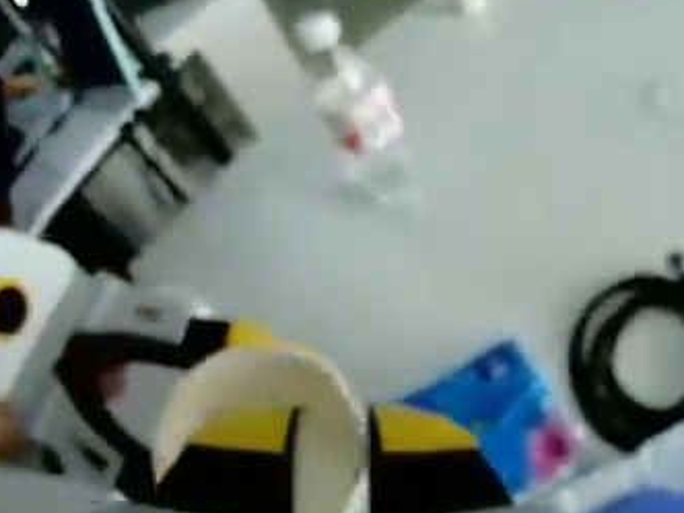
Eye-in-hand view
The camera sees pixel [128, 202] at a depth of 59.1in.
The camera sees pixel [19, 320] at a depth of 5.7in.
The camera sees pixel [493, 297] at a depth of 11.6in.
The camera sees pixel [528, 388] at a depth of 8.0in.
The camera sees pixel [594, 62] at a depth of 15.1in.
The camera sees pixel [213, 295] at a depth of 16.6in.
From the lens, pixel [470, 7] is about 21.6in away.
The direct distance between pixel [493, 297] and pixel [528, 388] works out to 3.9in.
